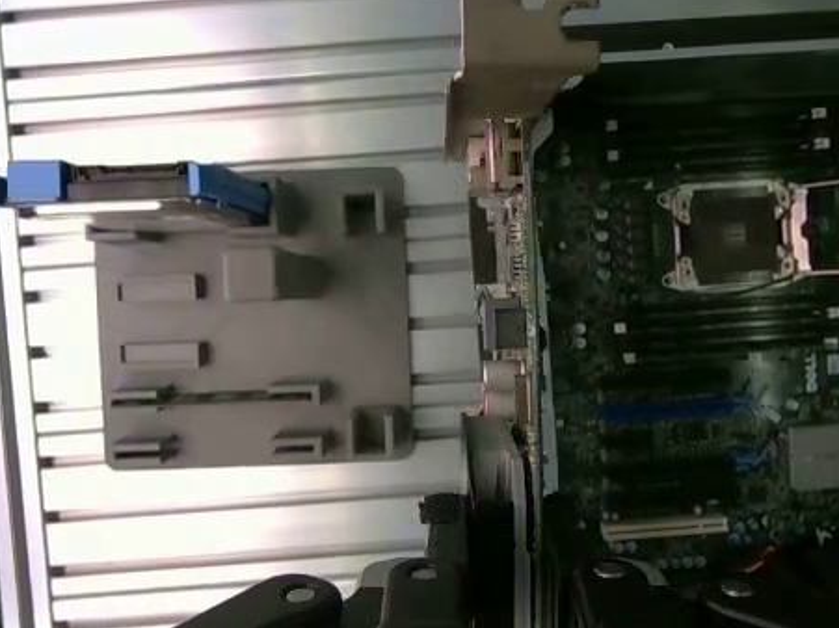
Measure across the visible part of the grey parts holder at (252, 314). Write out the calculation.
True size ≈ 21.9 cm
Edges: (97, 327), (408, 312)
Size in the image = sqrt((408 - 97)^2 + (327 - 312)^2) = 311 px
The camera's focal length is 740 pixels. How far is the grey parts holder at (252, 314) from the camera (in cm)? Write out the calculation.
Depth = focal length * true size / size in the image = 740 * 21.9 / 311 = 52.1 cm
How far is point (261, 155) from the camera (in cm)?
52.4
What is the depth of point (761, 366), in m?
0.51
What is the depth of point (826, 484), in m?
0.51
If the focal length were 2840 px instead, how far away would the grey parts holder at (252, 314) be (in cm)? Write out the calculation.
Depth = focal length * true size / size in the image = 2840 * 21.9 / 311 = 200.0 cm
